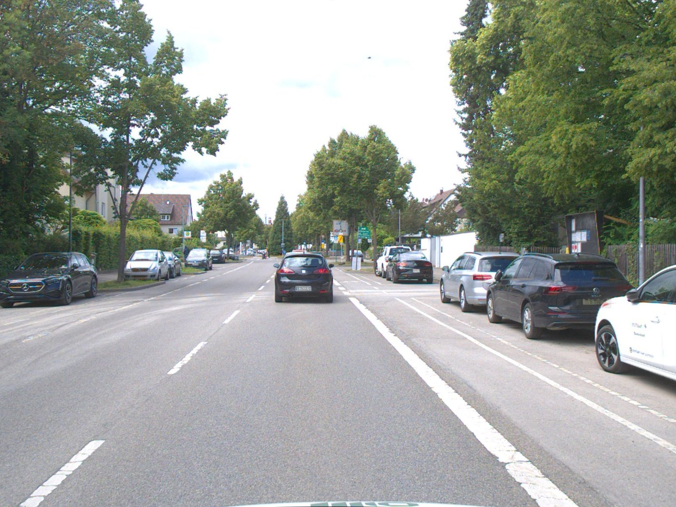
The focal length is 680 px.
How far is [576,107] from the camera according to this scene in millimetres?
19734

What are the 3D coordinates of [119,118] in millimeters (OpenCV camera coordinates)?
(-9413, -5525, 29215)

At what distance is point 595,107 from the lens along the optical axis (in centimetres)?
2043

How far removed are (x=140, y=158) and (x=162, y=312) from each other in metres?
14.3

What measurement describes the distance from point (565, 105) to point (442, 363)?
12.7 meters

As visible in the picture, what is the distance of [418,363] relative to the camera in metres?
9.49

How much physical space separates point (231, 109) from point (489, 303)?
17483mm

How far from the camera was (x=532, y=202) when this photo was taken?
2826cm

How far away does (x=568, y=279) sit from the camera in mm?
11489

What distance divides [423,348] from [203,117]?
19842 mm

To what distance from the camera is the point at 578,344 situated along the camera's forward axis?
11505 mm

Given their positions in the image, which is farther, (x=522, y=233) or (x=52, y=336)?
(x=522, y=233)

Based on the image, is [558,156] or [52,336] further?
[558,156]

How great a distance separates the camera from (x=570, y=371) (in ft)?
29.3

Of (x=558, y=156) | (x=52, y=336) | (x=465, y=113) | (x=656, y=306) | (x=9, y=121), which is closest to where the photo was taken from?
(x=656, y=306)

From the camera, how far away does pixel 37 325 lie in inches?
570

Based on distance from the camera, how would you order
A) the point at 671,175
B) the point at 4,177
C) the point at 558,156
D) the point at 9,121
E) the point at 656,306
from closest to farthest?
the point at 656,306 < the point at 671,175 < the point at 558,156 < the point at 9,121 < the point at 4,177

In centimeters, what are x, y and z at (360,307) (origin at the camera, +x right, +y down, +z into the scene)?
(59, 138, 1829)

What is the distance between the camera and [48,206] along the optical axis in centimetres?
3163

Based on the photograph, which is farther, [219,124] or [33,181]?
[33,181]

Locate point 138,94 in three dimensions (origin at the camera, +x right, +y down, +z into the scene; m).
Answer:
(-8.07, -6.12, 27.44)

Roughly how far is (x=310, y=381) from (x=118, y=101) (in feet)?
83.2

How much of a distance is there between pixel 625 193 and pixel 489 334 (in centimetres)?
1053
